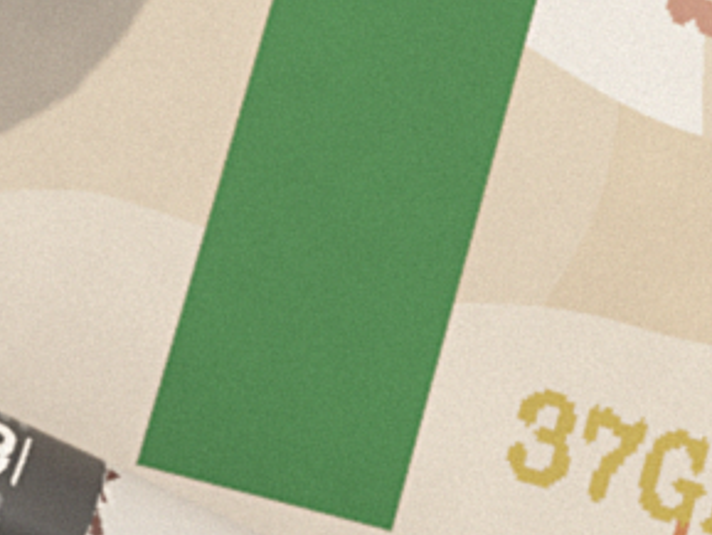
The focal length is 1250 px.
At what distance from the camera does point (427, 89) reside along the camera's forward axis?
0.502 ft

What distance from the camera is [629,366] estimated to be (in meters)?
0.162

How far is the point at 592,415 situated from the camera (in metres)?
0.160

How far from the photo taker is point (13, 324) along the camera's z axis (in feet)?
0.450

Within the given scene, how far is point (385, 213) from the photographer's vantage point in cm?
15.1
